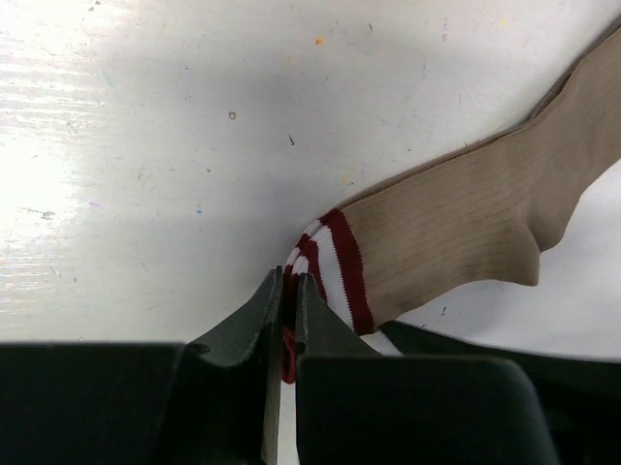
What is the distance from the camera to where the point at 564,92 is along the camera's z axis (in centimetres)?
19.5

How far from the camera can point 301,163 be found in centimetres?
16.1

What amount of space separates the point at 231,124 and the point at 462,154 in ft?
0.377

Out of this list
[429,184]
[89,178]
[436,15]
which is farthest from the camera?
[429,184]

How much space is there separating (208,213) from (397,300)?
0.116 metres

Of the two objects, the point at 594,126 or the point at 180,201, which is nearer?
the point at 180,201

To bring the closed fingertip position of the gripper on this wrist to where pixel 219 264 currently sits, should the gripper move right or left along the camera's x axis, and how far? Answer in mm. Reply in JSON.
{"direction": "left", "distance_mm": 33}

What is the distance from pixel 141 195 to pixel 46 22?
0.059 m

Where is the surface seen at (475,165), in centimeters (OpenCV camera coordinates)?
(8.6, -3.6, 19.4)

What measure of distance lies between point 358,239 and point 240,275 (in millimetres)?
59

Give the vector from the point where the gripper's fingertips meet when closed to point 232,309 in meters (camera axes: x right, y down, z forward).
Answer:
(-0.030, 0.017, 0.028)

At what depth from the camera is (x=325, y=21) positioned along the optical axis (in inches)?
5.58

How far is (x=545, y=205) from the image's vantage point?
0.735 feet

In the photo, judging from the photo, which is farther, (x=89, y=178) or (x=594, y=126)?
(x=594, y=126)

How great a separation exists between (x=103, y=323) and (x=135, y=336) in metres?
0.015

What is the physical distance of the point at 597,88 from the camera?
0.656ft

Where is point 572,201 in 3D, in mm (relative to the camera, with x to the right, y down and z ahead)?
(165, -21, 235)

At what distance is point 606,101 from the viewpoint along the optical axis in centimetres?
20.5

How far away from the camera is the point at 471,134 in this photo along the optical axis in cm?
18.7

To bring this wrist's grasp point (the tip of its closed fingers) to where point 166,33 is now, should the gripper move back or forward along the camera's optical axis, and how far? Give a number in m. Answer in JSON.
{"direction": "back", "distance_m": 0.024}

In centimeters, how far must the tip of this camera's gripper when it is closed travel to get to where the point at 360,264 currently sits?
5.3

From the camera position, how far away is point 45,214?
133 mm

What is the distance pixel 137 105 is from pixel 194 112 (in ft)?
0.063

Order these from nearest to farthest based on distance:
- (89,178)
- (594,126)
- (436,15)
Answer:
(89,178) → (436,15) → (594,126)

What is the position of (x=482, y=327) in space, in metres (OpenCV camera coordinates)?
(0.118, 0.063, 0.257)

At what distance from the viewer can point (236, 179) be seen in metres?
0.154

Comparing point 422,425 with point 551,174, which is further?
point 551,174
